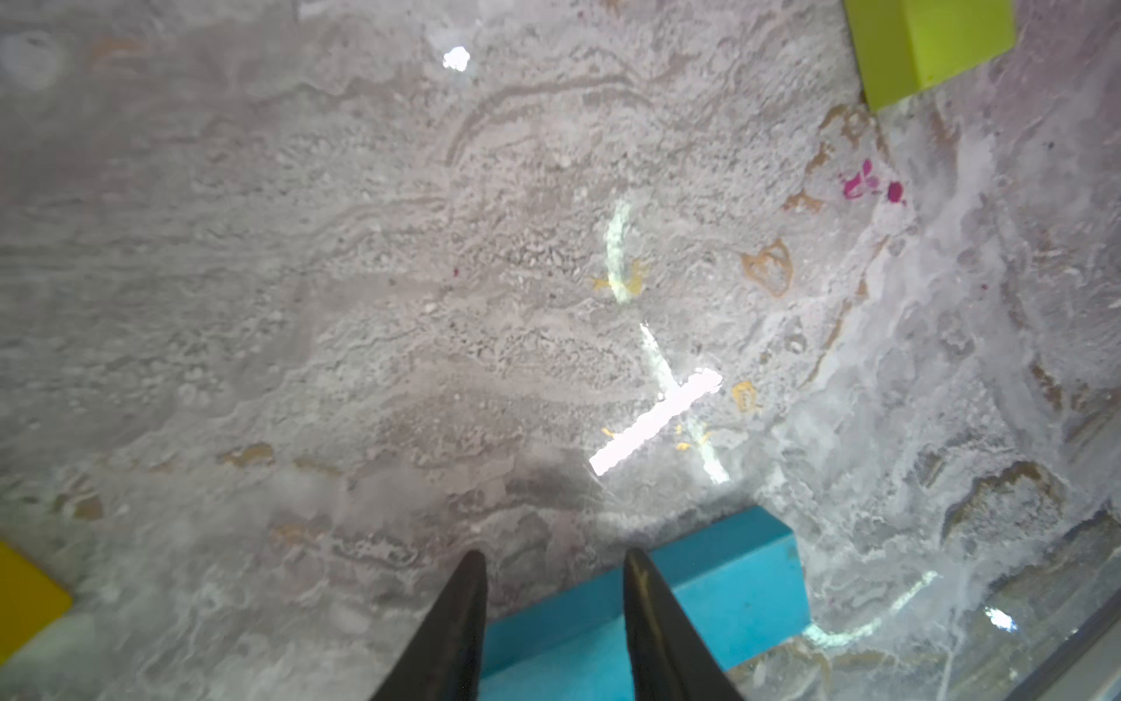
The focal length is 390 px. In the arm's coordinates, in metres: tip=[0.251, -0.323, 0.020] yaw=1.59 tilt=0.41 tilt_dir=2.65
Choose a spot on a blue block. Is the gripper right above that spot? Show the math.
Blue block: at (554, 651)
Spot straight below the gripper: (547, 538)
Gap right in the picture ≈ -0.001 m
Gap up in the picture ≈ -0.018 m
Picture right, in the arm's axes = (cos(yaw), sin(yaw)) = (cos(1.59), sin(1.59)) = (-0.019, 1.000)
Picture up, in the arm's axes = (-sin(yaw), cos(yaw)) = (-1.000, -0.019)
Move = gap right · picture right + gap up · picture up = -0.001 · (-0.019, 1.000) + (-0.018) · (-1.000, -0.019) = (0.018, -0.001) m
New position = tip + move = (0.251, -0.323) + (0.018, -0.001) = (0.269, -0.324) m
Distance to move = √(0.018² + (-0.001)²) = 0.018 m
Lined up (within 0.02 m)? 0.018 < 0.02, so yes
